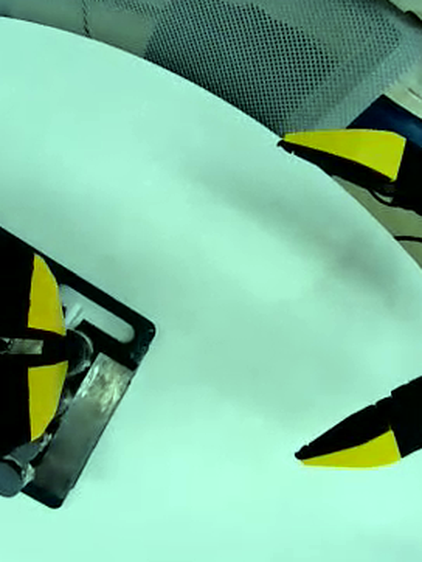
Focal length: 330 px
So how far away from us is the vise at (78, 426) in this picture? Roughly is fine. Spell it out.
One hundred thirty-eight millimetres

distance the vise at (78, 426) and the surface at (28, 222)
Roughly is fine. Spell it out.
One hundred thirty-two millimetres

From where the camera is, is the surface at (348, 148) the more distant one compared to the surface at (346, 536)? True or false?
False

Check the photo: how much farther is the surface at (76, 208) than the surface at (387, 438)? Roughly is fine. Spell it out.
Eighty-one millimetres

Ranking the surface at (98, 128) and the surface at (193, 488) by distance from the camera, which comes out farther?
The surface at (98, 128)

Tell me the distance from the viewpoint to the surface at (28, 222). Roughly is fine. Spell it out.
One hundred eighty-nine millimetres

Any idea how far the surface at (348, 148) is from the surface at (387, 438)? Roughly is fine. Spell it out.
One hundred twenty-six millimetres

